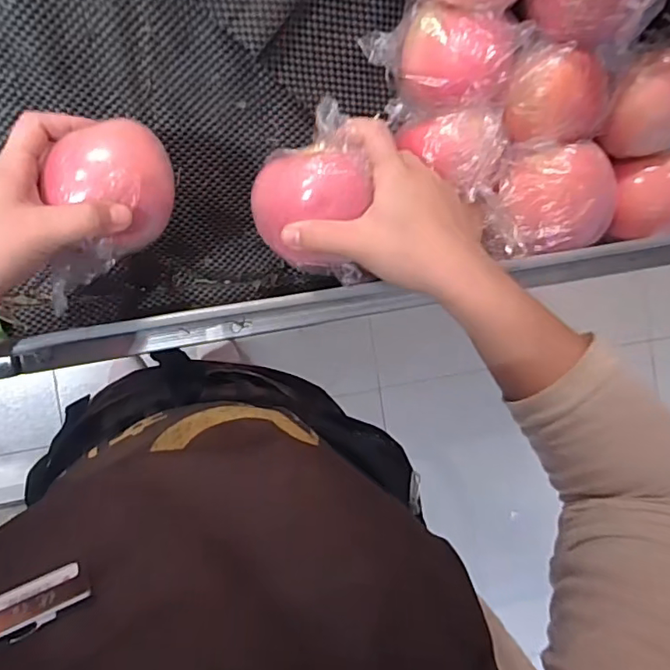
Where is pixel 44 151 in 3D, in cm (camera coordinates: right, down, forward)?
(-17.9, -11.3, 30.8)

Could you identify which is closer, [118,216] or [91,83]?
[118,216]

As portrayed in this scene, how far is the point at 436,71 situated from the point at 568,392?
0.778ft

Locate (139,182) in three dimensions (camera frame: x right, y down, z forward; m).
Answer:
(-0.120, -0.092, 0.311)

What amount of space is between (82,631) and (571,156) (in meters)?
0.447

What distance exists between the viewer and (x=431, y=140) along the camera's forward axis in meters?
0.418

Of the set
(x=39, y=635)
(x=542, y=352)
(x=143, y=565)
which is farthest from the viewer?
(x=542, y=352)

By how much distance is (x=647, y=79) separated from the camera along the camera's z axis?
1.467 feet

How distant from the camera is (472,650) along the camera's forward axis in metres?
0.238

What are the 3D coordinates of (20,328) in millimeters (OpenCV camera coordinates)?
(-281, -6, 449)

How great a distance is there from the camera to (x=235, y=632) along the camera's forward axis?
223mm

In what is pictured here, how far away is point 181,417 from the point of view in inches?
15.57

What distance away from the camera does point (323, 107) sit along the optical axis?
37.2 centimetres

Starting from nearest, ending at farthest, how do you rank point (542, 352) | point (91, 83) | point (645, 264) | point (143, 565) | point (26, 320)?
1. point (143, 565)
2. point (542, 352)
3. point (91, 83)
4. point (26, 320)
5. point (645, 264)

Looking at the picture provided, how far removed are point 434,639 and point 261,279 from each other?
0.344 m

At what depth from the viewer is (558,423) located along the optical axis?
355 millimetres

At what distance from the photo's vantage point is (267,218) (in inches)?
15.28

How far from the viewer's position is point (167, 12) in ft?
1.265

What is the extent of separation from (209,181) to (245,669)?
0.369 metres

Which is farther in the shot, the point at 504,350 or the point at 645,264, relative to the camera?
the point at 645,264

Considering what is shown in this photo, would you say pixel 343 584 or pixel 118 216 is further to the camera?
pixel 118 216

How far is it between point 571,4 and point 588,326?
1.594 m

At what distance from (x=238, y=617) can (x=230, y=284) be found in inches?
12.87
